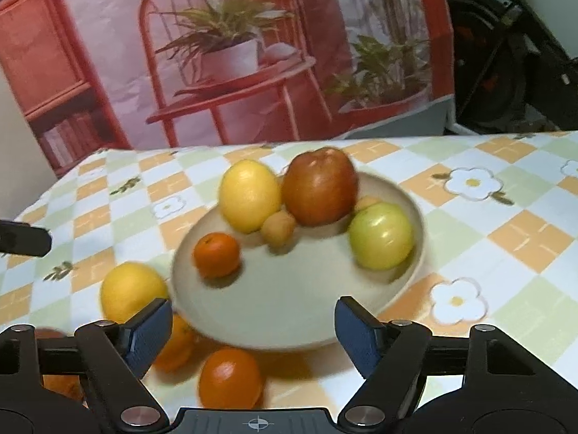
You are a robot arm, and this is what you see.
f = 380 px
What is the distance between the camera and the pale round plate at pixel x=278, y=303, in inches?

10.5 inches.

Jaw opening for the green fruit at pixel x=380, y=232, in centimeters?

4.5 centimeters.

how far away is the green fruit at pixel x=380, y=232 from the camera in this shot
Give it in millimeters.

245 millimeters.

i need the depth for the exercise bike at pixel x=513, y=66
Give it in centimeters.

90.9 centimeters.

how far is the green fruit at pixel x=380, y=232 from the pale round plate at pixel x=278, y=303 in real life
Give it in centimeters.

8.7 centimeters.

